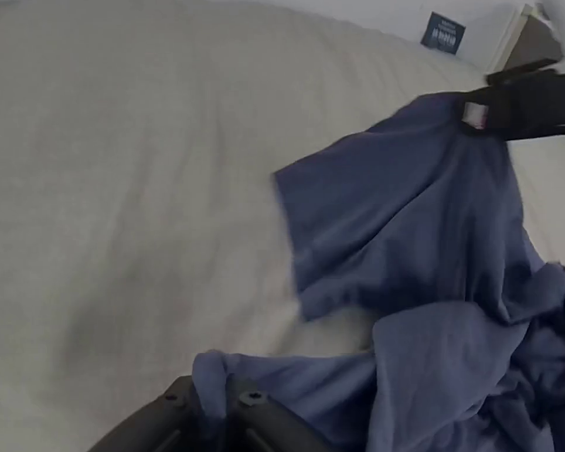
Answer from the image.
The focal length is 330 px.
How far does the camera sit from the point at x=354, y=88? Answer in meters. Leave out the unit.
0.51

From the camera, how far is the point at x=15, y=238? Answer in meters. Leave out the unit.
0.21

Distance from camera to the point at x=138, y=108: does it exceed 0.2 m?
Yes.

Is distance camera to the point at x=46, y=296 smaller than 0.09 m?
No.

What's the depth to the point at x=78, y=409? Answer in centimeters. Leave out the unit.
16

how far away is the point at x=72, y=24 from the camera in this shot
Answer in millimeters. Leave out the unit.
476

